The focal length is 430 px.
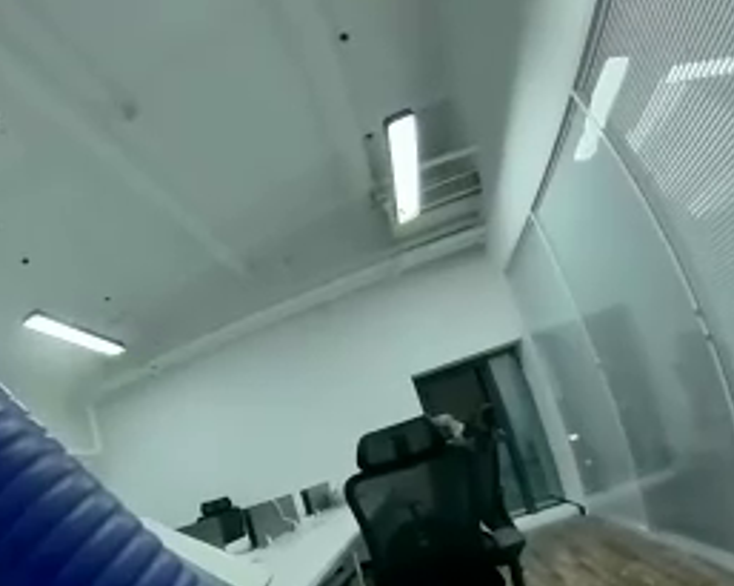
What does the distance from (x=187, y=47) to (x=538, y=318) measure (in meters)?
3.39

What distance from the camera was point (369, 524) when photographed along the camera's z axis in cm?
153.8

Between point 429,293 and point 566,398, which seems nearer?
point 566,398

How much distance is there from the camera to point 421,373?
14.627 feet

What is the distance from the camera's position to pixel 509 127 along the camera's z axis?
3092 mm

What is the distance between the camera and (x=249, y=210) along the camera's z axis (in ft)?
13.15

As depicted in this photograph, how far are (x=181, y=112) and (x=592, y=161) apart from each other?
2549 mm

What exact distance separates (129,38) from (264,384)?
339.0 centimetres

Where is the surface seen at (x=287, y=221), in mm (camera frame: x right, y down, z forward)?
(-773, -728, 4372)

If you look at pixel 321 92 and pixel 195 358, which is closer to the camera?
pixel 321 92

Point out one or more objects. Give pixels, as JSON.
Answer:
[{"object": "blue grip", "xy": [1, 473]}]

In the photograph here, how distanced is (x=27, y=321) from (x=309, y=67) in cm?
288.0

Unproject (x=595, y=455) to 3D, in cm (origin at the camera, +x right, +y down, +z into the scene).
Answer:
(192.3, 120.6, 329.6)

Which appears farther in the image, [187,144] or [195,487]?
[195,487]

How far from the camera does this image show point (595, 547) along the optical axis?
8.852ft

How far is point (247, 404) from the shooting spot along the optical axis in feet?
14.56

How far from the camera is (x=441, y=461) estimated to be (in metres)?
1.59

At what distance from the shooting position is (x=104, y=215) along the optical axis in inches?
124.34
